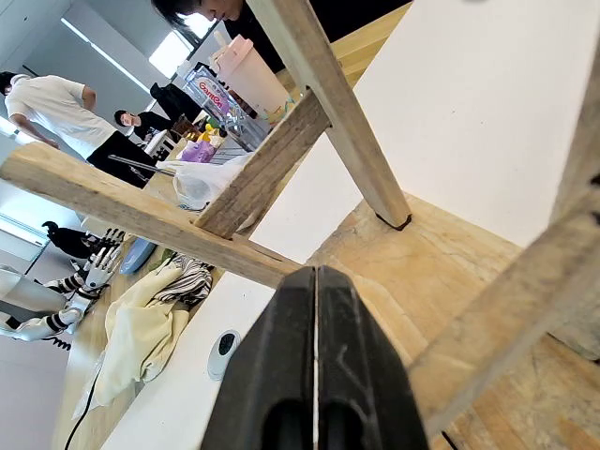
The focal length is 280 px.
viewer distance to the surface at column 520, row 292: 0.074 m.
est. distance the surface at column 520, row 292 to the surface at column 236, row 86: 0.567 m.
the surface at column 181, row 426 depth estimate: 0.291 m.
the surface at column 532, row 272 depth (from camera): 0.074 m.
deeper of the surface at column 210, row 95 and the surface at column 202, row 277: The surface at column 210, row 95.
